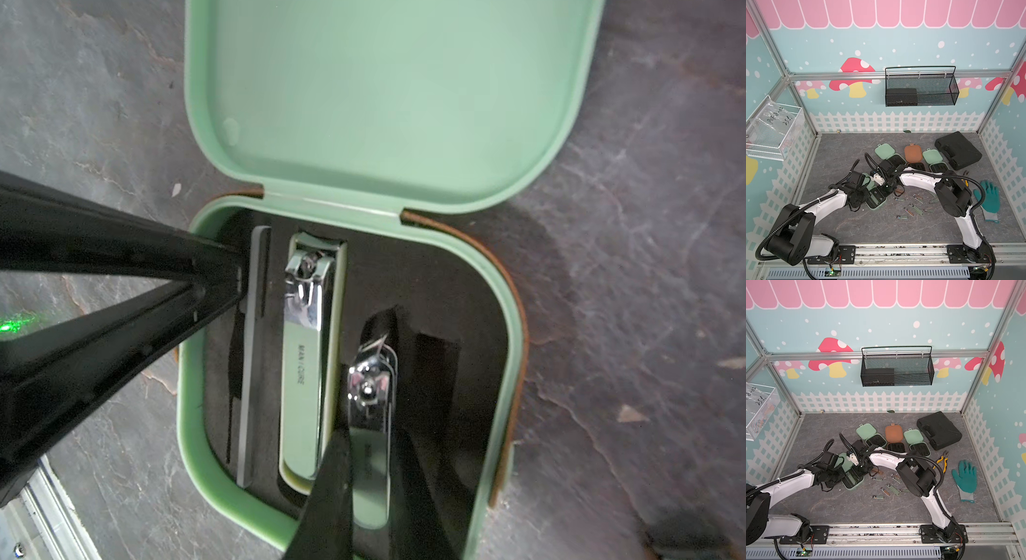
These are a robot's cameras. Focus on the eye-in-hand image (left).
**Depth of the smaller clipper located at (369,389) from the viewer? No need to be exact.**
About 9 centimeters

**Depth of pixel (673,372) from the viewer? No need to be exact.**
About 8 centimeters

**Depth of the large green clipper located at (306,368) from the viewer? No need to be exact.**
About 10 centimeters

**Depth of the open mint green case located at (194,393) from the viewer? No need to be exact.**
About 13 centimeters

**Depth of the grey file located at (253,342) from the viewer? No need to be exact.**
About 11 centimeters

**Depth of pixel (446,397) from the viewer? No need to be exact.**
About 9 centimeters

